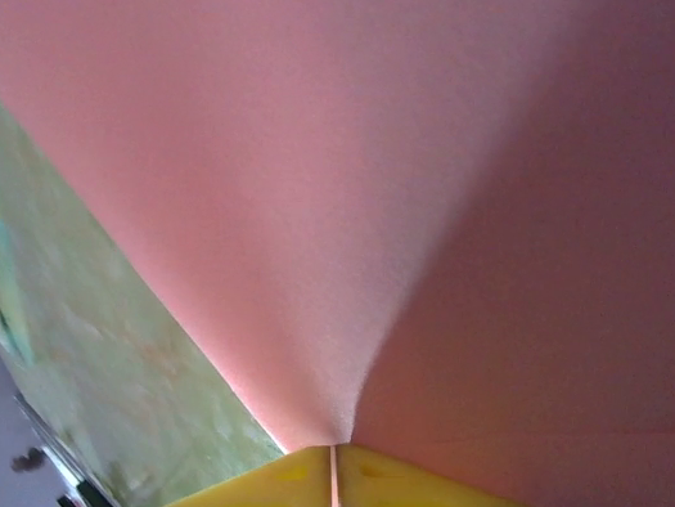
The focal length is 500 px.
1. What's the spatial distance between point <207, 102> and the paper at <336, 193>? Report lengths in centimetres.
2.7 centimetres.
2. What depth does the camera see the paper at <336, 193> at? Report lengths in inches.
2.7 inches.
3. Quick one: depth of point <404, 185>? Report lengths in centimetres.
6.2 centimetres.
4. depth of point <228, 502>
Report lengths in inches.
2.7 inches.
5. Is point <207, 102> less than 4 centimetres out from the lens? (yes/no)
No.
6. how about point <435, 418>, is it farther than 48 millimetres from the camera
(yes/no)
Yes.
